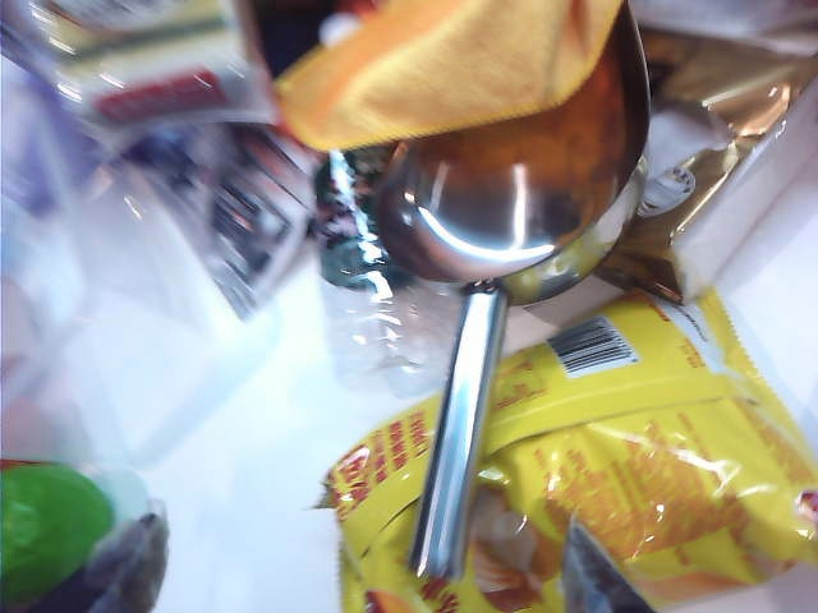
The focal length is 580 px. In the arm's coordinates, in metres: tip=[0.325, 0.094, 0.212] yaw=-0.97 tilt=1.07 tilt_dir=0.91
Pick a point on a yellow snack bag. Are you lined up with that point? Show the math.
Yellow snack bag: at (640, 424)
Spot straight below the gripper: (613, 567)
Error right in the image ≈ 0.027 m
Error up in the image ≈ 0.043 m
Image right, in the arm's axes = (cos(yaw), sin(yaw)) = (cos(-0.97), sin(-0.97)) = (0.565, -0.825)
Image up, in the arm's axes = (-sin(yaw), cos(yaw)) = (0.825, 0.565)
Move = error right × image right + error up × image up = 0.027 × (0.565, -0.825) + 0.043 × (0.825, 0.565) = (0.051, 0.002) m
Target = tip + move = (0.325, 0.094) + (0.051, 0.002) = (0.376, 0.096) m
Distance to move = √(0.051² + 0.002²) = 0.051 m
Lined up (within 0.02 m)? 0.051 ≥ 0.02, so no
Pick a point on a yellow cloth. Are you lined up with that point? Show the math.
Yellow cloth: at (430, 67)
Spot straight below the gripper: (613, 567)
Error right in the image ≈ -0.026 m
Error up in the image ≈ 0.183 m
Image right, in the arm's axes = (cos(yaw), sin(yaw)) = (cos(-0.97), sin(-0.97)) = (0.565, -0.825)
Image up, in the arm's axes = (-sin(yaw), cos(yaw)) = (0.825, 0.565)
Move = error right × image right + error up × image up = -0.026 × (0.565, -0.825) + 0.183 × (0.825, 0.565) = (0.136, 0.125) m
Target = tip + move = (0.325, 0.094) + (0.136, 0.125) = (0.461, 0.219) m
Distance to move = √(0.136² + 0.125²) = 0.185 m
Lined up (within 0.02 m)? 0.185 ≥ 0.02, so no
